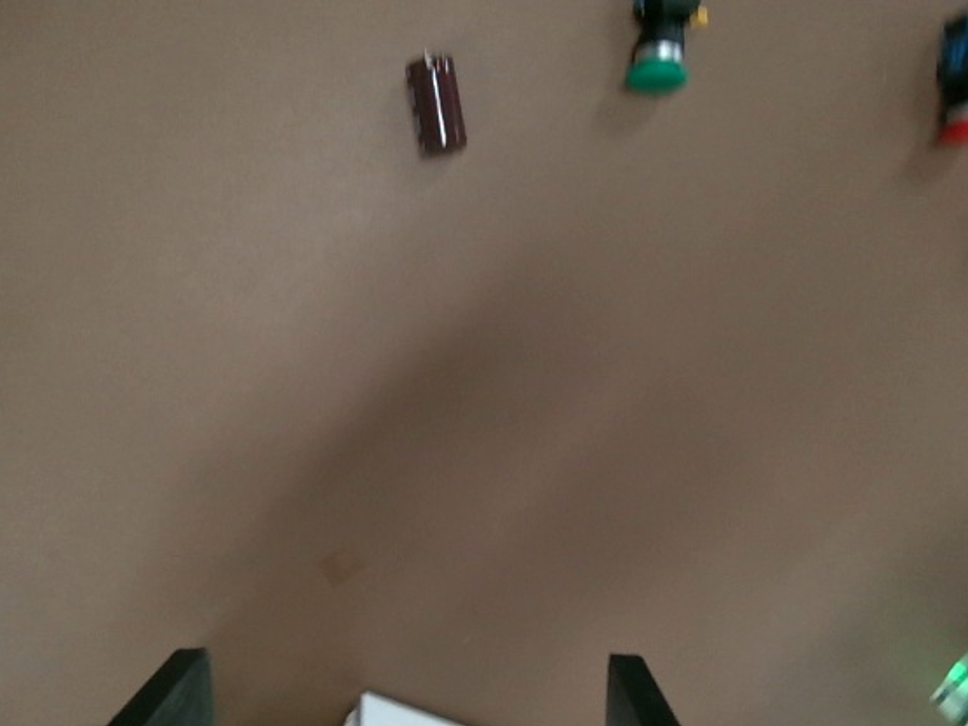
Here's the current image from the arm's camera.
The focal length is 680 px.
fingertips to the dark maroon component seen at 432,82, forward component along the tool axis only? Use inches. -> ~10.4 in
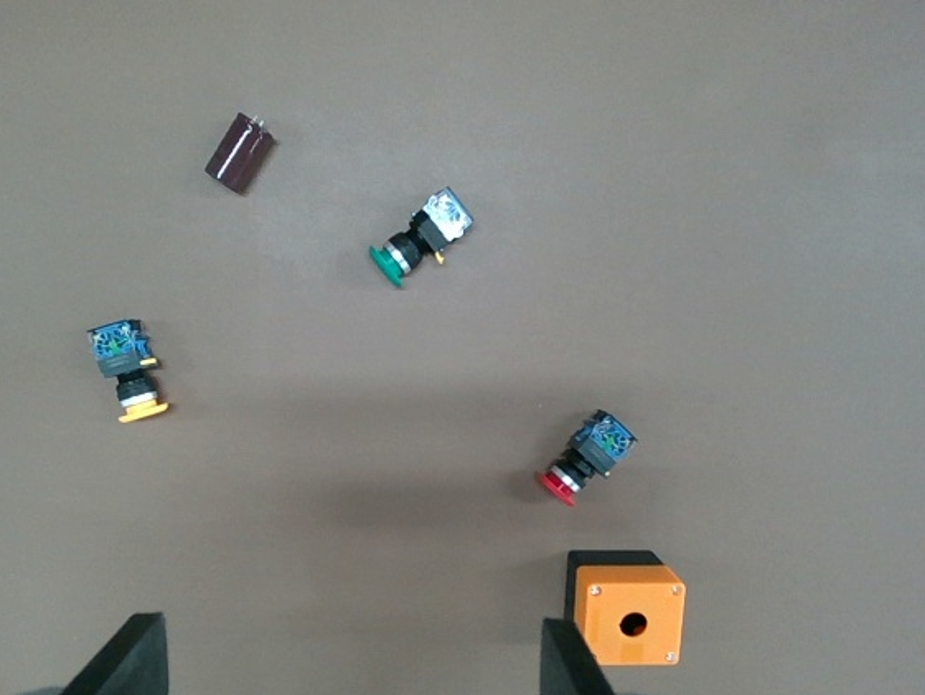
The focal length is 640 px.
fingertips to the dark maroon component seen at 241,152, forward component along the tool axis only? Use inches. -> ~13.2 in
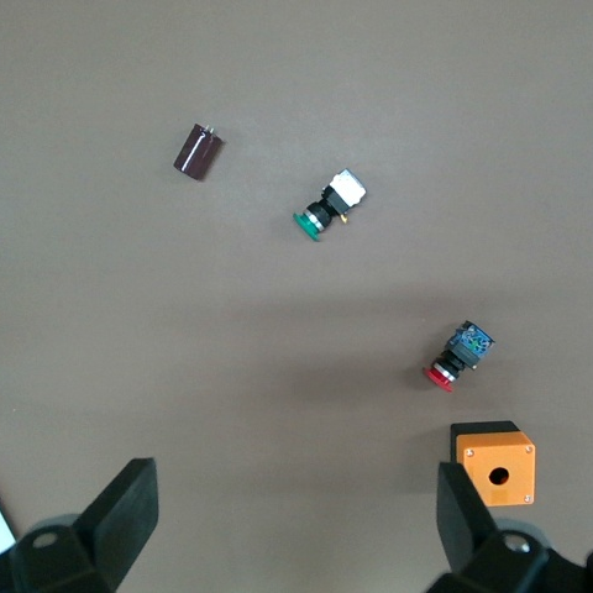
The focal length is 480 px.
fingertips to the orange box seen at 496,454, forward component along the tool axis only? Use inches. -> ~13.0 in
